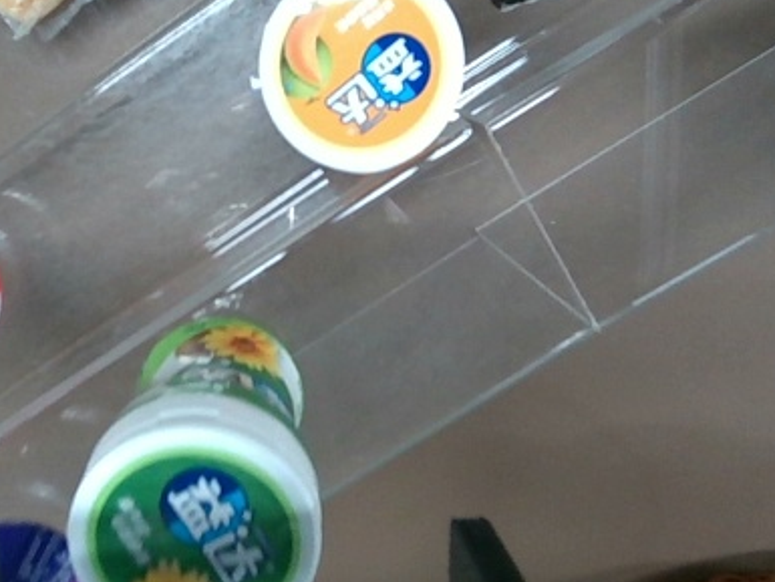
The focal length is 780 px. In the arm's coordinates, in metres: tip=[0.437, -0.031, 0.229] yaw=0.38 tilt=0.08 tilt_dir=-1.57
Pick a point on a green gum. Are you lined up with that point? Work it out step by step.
Green gum: pixel (196, 522)
Where the gripper would land: (233, 504)
Gap right in the picture ≈ -0.008 m
Gap up in the picture ≈ -0.003 m
Picture right, in the arm's axes = (cos(yaw), sin(yaw)) = (cos(0.38), sin(0.38)) = (0.929, 0.371)
Picture up, in the arm's axes = (-sin(yaw), cos(yaw)) = (-0.371, 0.929)
Move = gap right × picture right + gap up × picture up = -0.008 × (0.929, 0.371) + (-0.003) × (-0.371, 0.929) = (-0.006, -0.006) m
Goal = tip + move = (0.437, -0.031) + (-0.006, -0.006) = (0.431, -0.037) m
Length of the move = √((-0.006)² + (-0.006)²) = 0.008 m
Lined up (within 0.02 m)? 0.008 < 0.02, so yes
